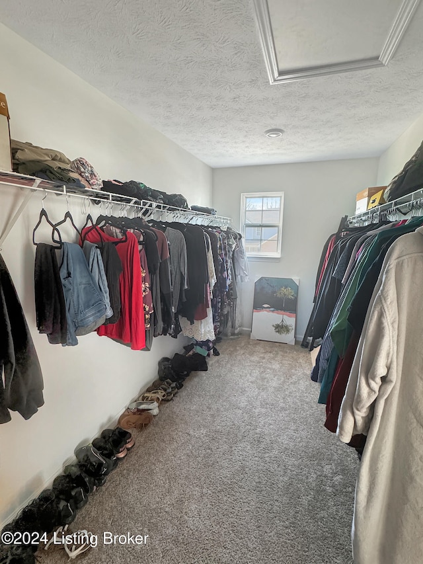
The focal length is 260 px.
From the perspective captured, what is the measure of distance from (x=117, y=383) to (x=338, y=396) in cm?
170

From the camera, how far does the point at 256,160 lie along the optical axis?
3.42 m

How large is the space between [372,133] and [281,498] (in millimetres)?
3033

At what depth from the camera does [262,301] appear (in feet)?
12.7

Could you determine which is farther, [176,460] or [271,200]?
[271,200]

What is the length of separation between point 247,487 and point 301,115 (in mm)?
2692

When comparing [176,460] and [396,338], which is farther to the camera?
[176,460]

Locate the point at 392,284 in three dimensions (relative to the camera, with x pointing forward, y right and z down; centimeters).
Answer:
(85, 59, 1)

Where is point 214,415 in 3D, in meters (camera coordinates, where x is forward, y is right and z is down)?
(2.24, 0.03, 1.14)

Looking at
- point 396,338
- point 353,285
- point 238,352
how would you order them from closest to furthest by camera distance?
point 396,338 → point 353,285 → point 238,352

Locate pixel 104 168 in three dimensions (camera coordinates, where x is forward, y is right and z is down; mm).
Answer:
(1868, -766, -806)

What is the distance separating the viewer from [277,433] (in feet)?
6.73

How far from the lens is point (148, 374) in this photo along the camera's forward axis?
101 inches

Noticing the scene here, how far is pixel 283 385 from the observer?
2.69 metres

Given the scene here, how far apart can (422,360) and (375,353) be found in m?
0.13

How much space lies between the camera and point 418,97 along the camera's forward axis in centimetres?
180

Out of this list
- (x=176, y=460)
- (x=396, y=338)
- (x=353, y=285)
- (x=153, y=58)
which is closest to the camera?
(x=396, y=338)

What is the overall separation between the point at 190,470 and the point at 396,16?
2613 millimetres

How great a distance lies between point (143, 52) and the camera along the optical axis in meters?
1.37

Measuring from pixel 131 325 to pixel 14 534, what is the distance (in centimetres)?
115

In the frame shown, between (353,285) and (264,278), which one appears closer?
(353,285)

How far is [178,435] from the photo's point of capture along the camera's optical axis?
202cm

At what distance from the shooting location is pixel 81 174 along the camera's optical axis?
4.91 feet
